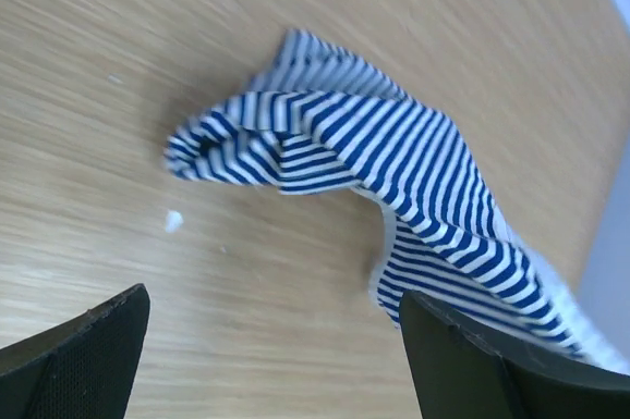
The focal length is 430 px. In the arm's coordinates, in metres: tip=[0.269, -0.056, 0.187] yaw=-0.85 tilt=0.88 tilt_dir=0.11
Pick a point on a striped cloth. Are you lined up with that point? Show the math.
Striped cloth: at (320, 123)
Where the gripper would land, going straight down: (130, 227)
Error right in the picture ≈ 0.089 m
Error up in the picture ≈ 0.067 m
Picture right, in the arm's axes = (cos(yaw), sin(yaw)) = (cos(-0.85), sin(-0.85)) = (0.660, -0.751)
Picture up, in the arm's axes = (-sin(yaw), cos(yaw)) = (0.751, 0.660)
Move = error right × picture right + error up × picture up = 0.089 × (0.660, -0.751) + 0.067 × (0.751, 0.660) = (0.109, -0.023) m
Target = tip + move = (0.269, -0.056) + (0.109, -0.023) = (0.378, -0.079) m
Length of the move = √(0.109² + (-0.023)²) = 0.111 m
Lined up (within 0.02 m)? 0.111 ≥ 0.02, so no
